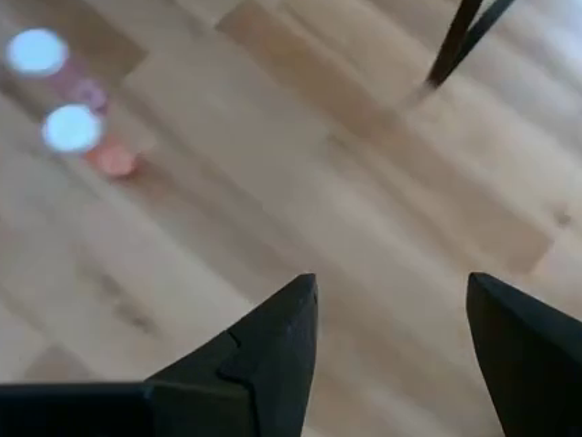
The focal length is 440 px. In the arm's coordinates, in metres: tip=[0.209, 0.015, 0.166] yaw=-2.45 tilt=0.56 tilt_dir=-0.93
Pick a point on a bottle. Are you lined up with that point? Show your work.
Bottle: pixel (73, 127)
Where the gripper would land: (365, 299)
Error right in the picture ≈ -0.161 m
Error up in the picture ≈ 0.089 m
Picture right, in the arm's axes = (cos(yaw), sin(yaw)) = (cos(-2.45), sin(-2.45)) = (-0.770, -0.638)
Picture up, in the arm's axes = (-sin(yaw), cos(yaw)) = (0.638, -0.770)
Move = error right × picture right + error up × picture up = -0.161 × (-0.770, -0.638) + 0.089 × (0.638, -0.770) = (0.181, 0.034) m
New position = tip + move = (0.209, 0.015) + (0.181, 0.034) = (0.390, 0.049) m
Length of the move = √(0.181² + 0.034²) = 0.184 m
Lined up (within 0.02 m)? 0.184 ≥ 0.02, so no
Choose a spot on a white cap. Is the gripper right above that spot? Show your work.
White cap: pixel (38, 52)
Where the gripper would land: (365, 299)
Error right in the picture ≈ -0.186 m
Error up in the picture ≈ 0.133 m
Picture right, in the arm's axes = (cos(yaw), sin(yaw)) = (cos(-2.45), sin(-2.45)) = (-0.770, -0.638)
Picture up, in the arm's axes = (-sin(yaw), cos(yaw)) = (0.638, -0.770)
Move = error right × picture right + error up × picture up = -0.186 × (-0.770, -0.638) + 0.133 × (0.638, -0.770) = (0.228, 0.016) m
New position = tip + move = (0.209, 0.015) + (0.228, 0.016) = (0.437, 0.031) m
Length of the move = √(0.228² + 0.016²) = 0.229 m
Lined up (within 0.02 m)? 0.229 ≥ 0.02, so no
